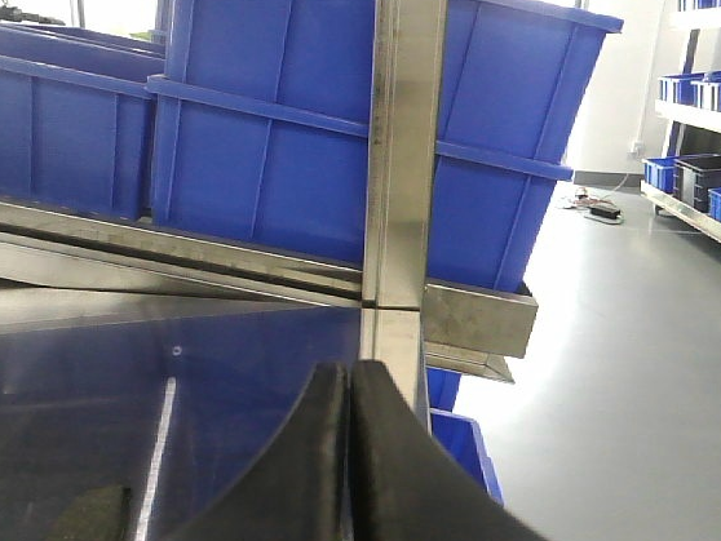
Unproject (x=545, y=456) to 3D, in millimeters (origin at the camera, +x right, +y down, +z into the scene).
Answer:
(561, 564, 1973)

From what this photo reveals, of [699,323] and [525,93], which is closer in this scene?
[525,93]

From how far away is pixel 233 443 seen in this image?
1.382 ft

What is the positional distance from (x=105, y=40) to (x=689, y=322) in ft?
8.962

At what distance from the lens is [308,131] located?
2.293 ft

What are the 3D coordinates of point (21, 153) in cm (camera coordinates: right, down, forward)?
(-41.1, -14.3, 76.4)

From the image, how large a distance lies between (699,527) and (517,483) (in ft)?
1.535

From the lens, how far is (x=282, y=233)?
0.744 metres

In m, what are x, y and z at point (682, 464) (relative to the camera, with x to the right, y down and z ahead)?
(0.970, 0.584, 1.975)

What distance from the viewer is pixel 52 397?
46.7cm

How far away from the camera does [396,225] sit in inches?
25.07

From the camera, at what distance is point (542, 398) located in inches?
89.58

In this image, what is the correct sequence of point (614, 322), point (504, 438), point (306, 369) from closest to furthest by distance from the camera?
1. point (306, 369)
2. point (504, 438)
3. point (614, 322)

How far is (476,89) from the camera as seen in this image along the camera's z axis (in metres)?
0.683

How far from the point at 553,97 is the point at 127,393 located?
1.699ft

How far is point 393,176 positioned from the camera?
24.45 inches

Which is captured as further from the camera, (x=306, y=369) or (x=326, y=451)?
(x=306, y=369)

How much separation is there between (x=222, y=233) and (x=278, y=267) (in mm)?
92

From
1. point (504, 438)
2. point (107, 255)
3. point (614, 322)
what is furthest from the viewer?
point (614, 322)

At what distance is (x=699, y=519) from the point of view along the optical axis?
1754 millimetres

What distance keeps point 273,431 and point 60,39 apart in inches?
29.86

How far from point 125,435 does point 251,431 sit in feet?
0.269

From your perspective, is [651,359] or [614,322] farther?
[614,322]
